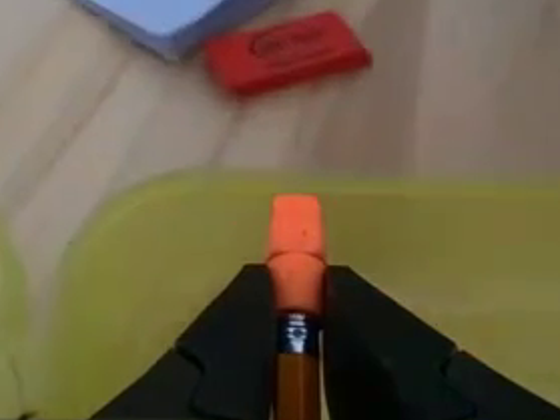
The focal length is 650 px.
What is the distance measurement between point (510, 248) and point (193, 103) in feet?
0.303

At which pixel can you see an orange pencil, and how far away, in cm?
(296, 254), 10.5 cm

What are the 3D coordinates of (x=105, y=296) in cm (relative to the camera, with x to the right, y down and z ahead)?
(-3.7, 1.8, 13.5)

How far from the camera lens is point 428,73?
20.4cm

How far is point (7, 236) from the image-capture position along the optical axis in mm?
151

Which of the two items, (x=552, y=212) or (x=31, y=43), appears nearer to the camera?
(x=552, y=212)

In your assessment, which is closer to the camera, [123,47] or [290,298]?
[290,298]

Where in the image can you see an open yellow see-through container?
(478, 254)

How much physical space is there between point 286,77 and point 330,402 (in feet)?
0.383

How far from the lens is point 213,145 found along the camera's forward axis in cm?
17.7

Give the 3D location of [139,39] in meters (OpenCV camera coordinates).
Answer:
(-0.043, -0.052, 0.193)

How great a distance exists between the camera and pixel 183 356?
0.239ft

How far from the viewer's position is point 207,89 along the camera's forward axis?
188mm

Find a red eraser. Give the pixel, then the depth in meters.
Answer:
(288, 49), 0.193 meters

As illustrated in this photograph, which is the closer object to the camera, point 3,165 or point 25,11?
point 3,165

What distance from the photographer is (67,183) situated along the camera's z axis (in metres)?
0.163

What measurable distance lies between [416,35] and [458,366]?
0.161 meters

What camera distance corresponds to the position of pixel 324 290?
3.88 inches

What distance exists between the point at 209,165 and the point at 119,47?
2.03 inches

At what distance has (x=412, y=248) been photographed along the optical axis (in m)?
0.154
